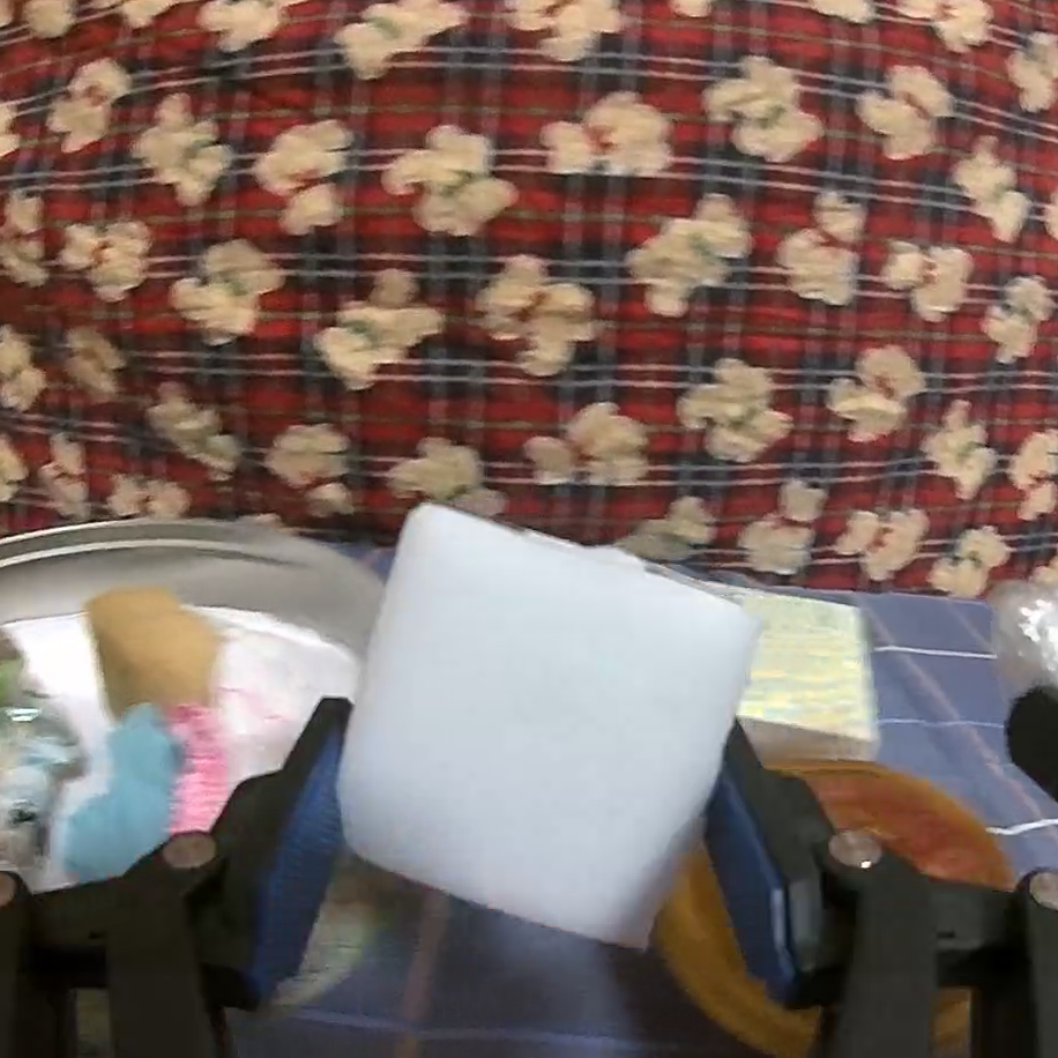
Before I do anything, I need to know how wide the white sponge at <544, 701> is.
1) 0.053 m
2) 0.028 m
1) 0.053 m
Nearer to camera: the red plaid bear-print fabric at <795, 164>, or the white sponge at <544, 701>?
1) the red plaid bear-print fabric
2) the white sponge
2) the white sponge
